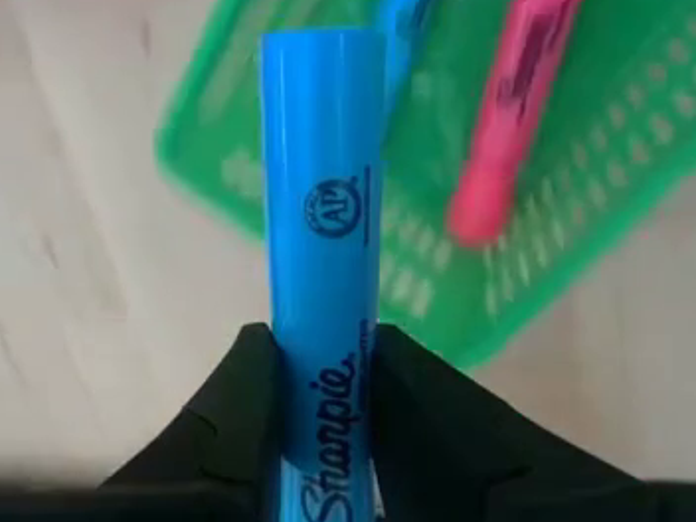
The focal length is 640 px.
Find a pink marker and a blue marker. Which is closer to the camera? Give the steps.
Pink marker: pixel (528, 64), depth ≈ 16.1 cm
Blue marker: pixel (323, 252), depth ≈ 8.3 cm
Compare the depths: 8.3 < 16.1
Closer: blue marker
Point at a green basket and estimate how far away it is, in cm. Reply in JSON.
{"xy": [609, 135], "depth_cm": 16.2}
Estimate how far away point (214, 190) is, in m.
0.174
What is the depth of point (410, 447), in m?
0.076
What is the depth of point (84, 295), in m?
0.289
